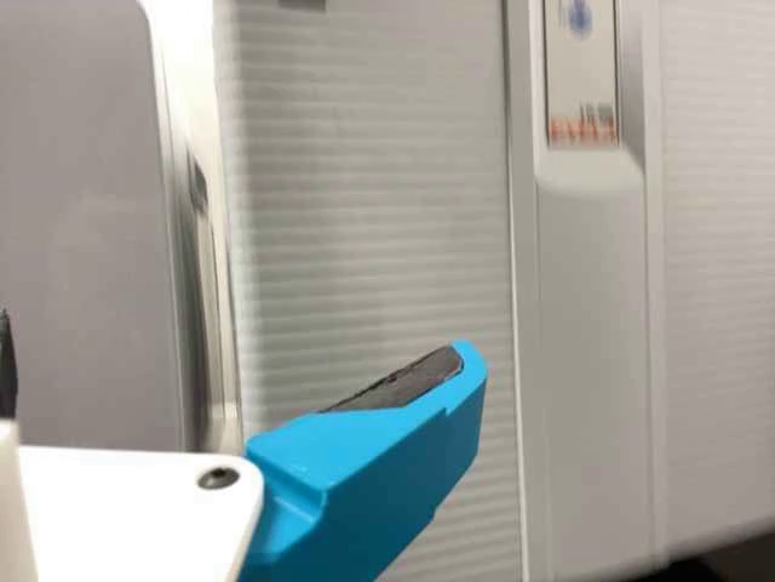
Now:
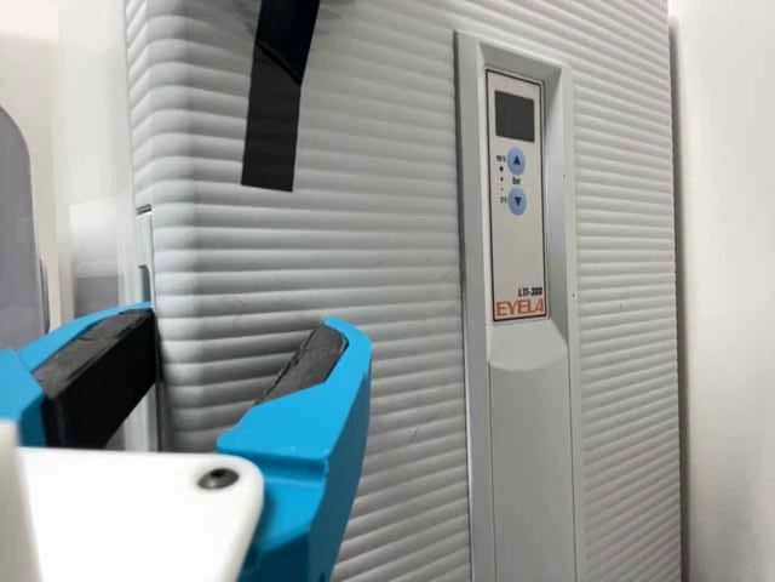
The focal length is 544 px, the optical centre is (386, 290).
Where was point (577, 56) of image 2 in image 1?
out of view
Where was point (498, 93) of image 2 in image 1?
out of view
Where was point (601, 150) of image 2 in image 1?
out of view
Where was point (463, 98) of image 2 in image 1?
out of view
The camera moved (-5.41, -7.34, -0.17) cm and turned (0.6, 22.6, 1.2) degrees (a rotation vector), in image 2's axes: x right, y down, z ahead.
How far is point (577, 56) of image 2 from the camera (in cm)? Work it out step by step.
Match in image 1: out of view, so can't triangulate
Depth by eye ≈ 15.4 cm
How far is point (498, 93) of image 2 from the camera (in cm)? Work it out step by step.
Match in image 1: out of view, so can't triangulate
Depth by eye ≈ 14.2 cm
